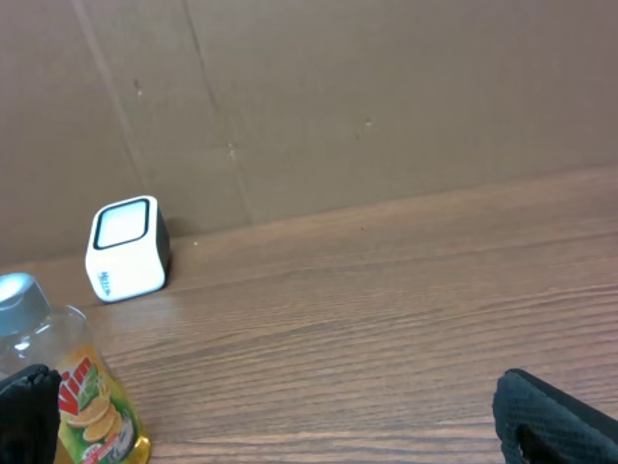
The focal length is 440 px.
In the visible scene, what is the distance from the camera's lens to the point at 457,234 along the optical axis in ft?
1.637

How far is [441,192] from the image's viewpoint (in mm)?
607

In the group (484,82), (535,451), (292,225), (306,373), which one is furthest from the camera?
(292,225)

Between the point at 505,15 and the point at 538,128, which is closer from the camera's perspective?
the point at 505,15

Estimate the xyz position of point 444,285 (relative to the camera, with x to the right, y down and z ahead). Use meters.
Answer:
(0.127, 0.051, 0.420)

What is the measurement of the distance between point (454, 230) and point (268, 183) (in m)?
0.263

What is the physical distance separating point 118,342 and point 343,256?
0.264 m

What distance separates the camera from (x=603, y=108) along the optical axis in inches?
21.50

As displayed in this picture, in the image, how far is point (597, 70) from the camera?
52.7cm

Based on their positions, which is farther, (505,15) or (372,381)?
(505,15)

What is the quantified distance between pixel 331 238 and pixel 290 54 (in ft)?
0.778

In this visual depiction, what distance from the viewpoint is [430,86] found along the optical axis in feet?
1.805

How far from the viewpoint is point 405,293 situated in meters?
0.422

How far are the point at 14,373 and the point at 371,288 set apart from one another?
30.8 cm

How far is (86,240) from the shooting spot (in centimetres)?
69.7

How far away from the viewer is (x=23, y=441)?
0.080 m

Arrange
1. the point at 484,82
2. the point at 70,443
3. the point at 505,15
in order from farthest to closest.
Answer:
the point at 484,82
the point at 505,15
the point at 70,443

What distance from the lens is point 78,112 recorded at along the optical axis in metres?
0.599

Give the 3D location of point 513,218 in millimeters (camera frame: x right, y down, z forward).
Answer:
(232, -15, 506)

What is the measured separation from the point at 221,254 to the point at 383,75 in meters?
0.311

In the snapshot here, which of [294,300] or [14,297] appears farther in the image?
[294,300]

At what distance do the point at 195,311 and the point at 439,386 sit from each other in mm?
269

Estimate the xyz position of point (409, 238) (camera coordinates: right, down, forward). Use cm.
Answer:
(11.6, 0.8, 51.6)
